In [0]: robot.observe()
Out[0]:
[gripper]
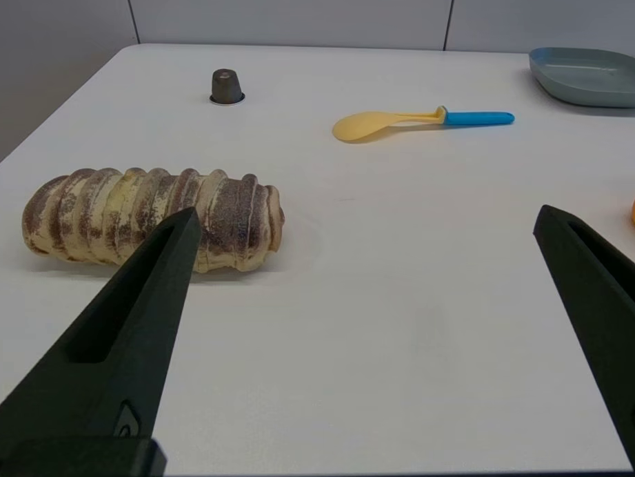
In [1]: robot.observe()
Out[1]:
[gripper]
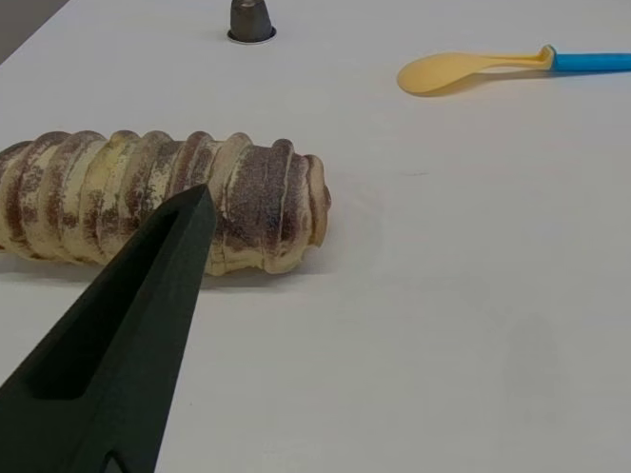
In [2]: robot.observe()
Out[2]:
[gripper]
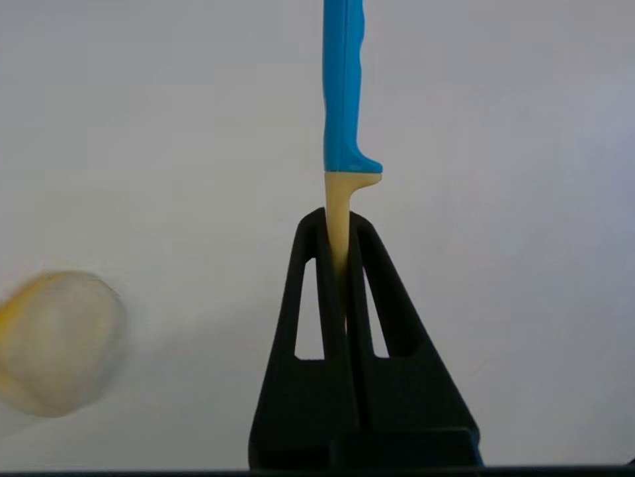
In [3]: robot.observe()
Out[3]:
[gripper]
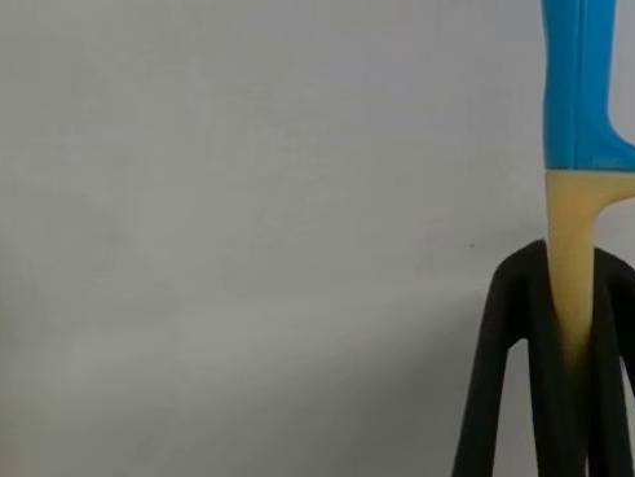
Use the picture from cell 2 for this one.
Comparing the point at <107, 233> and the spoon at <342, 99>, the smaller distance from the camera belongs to the spoon at <342, 99>.
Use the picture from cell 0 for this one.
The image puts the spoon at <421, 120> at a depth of 40.2 cm.
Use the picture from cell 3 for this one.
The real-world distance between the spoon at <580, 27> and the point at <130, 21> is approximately 7.6 cm.
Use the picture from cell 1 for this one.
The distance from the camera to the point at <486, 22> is 46.5 cm.
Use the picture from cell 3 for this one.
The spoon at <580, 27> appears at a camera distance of 10.3 cm.
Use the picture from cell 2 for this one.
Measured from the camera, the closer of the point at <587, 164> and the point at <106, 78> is the point at <106, 78>.
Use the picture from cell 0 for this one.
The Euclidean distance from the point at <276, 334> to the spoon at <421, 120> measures 25.8 cm.
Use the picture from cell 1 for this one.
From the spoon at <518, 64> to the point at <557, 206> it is 13.9 cm.
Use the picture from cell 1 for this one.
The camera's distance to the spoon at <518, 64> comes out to 38.8 cm.
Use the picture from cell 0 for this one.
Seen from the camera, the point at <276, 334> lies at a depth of 23.4 cm.
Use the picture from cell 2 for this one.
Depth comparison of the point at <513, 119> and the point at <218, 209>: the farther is the point at <513, 119>.
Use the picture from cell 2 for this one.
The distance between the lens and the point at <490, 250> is 33.3 cm.
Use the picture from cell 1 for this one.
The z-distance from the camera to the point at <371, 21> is 47.2 cm.
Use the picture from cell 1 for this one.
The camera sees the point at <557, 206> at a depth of 29.2 cm.
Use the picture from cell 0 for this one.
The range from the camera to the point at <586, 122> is 42.2 cm.
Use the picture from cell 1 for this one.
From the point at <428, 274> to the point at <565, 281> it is 6.0 cm.
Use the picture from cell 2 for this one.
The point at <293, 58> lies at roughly 29.0 cm from the camera.
